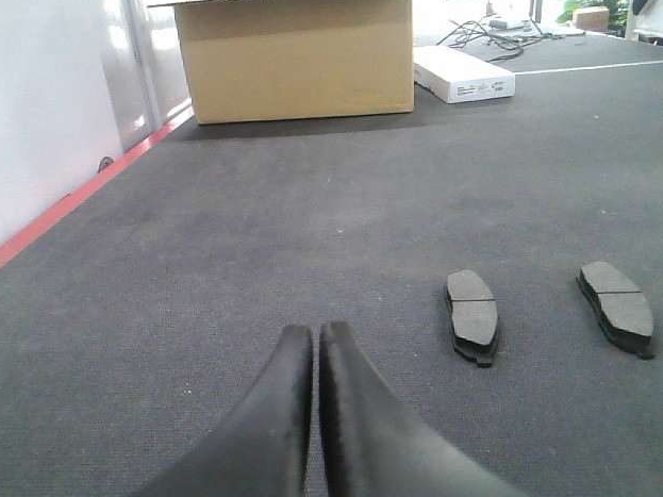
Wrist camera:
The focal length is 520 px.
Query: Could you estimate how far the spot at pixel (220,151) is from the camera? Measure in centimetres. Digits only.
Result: 92.6
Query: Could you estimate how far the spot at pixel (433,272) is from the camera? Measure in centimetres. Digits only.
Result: 49.0
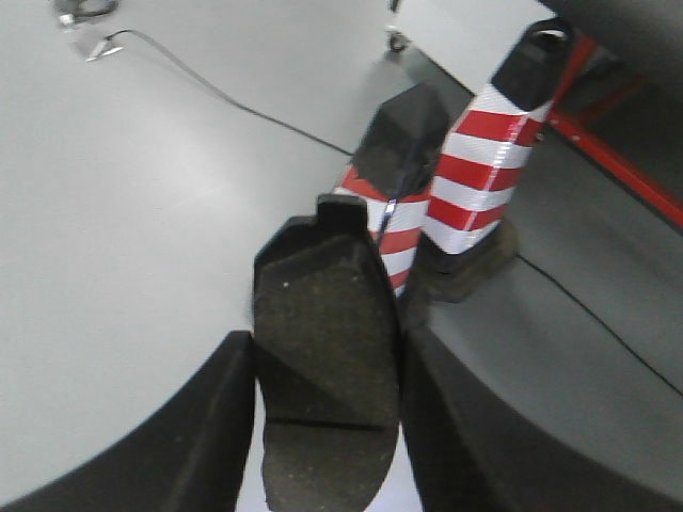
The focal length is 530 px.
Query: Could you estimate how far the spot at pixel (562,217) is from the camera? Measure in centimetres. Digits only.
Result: 159.0
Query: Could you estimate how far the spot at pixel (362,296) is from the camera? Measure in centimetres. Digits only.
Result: 10.8
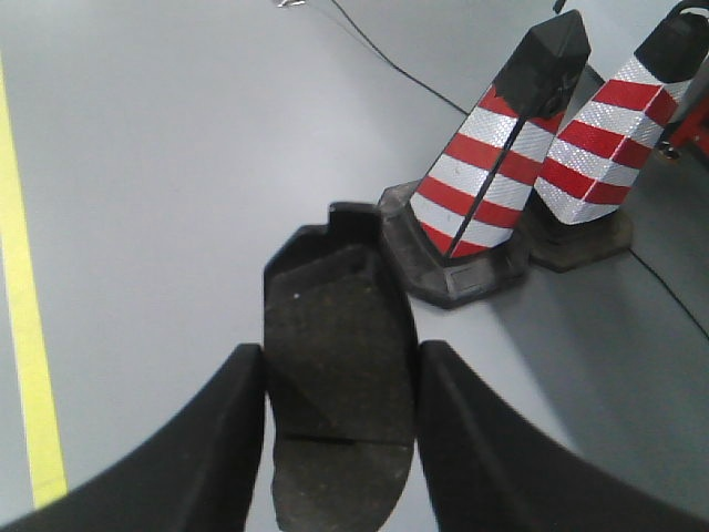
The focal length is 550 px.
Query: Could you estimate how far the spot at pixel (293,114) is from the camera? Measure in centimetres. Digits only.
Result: 165.3
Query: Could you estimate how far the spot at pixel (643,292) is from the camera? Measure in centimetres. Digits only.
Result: 148.1
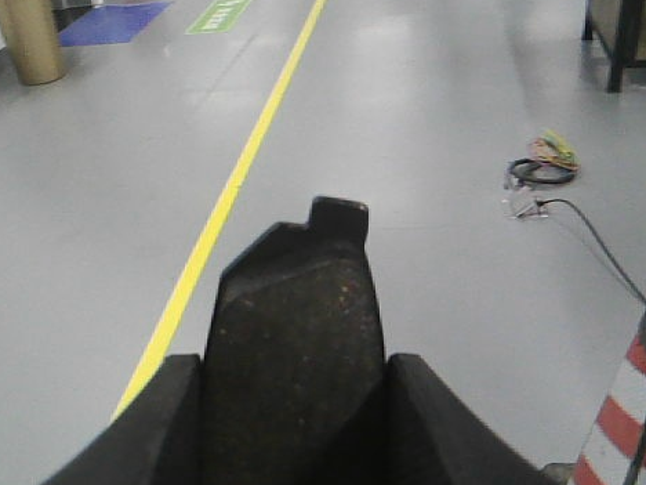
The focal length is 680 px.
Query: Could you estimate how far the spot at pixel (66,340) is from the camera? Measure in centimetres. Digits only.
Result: 177.8
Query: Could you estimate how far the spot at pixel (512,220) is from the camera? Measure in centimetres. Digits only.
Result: 205.8
